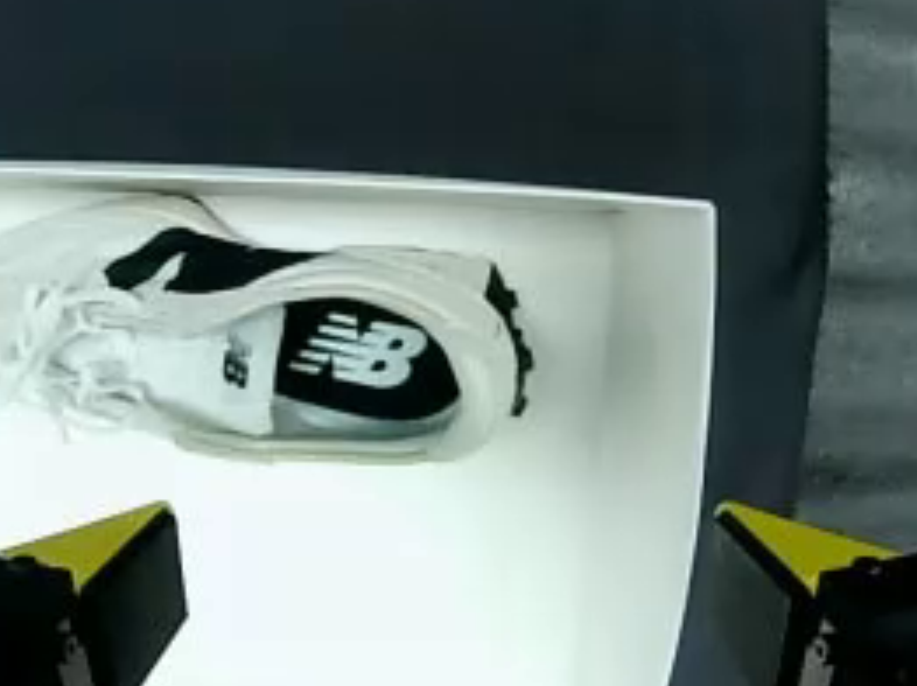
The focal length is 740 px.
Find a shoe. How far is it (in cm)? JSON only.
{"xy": [124, 309], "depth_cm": 28.9}
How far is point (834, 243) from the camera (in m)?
0.359
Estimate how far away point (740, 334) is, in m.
0.362
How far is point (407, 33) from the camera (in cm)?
36.3
